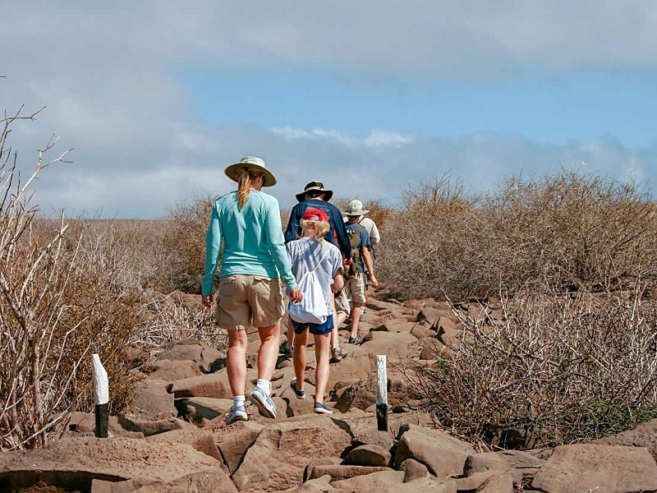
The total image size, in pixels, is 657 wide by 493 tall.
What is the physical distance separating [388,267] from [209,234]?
39.9 ft

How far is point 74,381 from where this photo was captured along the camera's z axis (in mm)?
7048

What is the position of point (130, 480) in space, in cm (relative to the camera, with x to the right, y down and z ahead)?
(-114, 134, 525)

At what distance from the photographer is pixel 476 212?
1820cm

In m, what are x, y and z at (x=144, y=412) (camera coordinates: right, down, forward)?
(-1.54, 1.38, 7.64)

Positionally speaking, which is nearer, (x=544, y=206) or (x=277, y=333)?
(x=277, y=333)

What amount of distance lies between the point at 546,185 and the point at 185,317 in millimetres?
7685

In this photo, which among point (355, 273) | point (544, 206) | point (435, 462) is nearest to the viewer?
point (435, 462)

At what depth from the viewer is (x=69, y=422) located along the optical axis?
6602mm

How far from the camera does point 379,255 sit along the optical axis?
67.6 ft

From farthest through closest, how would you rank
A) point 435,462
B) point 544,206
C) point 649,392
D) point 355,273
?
point 544,206
point 355,273
point 649,392
point 435,462

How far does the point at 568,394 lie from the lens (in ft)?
21.2

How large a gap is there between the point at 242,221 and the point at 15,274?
1620 mm

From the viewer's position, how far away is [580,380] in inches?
255

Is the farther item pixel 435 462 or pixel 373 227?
pixel 373 227

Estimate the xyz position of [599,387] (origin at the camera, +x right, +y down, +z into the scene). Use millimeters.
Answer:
(1934, 1004, 6458)

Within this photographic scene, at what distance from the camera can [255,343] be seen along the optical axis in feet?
36.1

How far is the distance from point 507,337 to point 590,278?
29.4ft

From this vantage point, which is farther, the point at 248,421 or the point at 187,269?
the point at 187,269

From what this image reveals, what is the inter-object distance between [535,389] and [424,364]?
4.56 feet

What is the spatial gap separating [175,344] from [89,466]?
5.53 metres

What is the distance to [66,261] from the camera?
298 inches

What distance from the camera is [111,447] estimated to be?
558 centimetres
